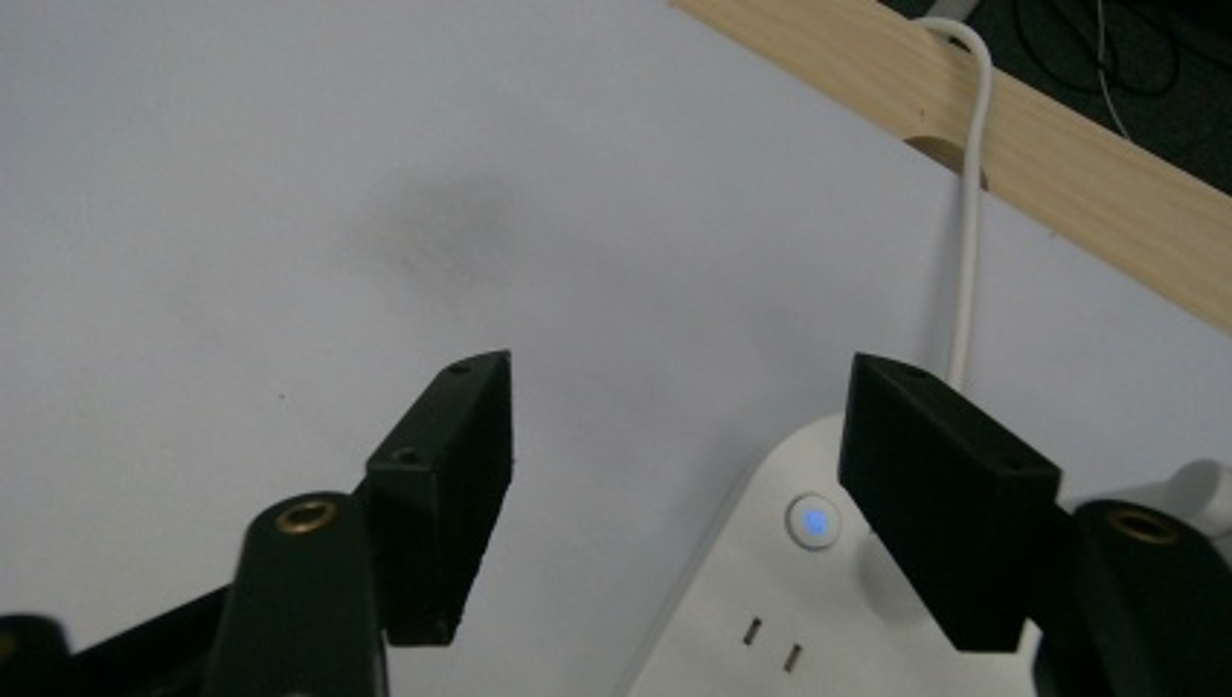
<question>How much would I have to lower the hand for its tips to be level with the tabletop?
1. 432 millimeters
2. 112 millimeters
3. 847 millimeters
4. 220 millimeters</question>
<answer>2</answer>
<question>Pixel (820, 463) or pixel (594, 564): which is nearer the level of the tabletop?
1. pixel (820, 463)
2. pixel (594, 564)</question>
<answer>2</answer>
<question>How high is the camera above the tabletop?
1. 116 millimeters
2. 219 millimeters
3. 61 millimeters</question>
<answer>2</answer>
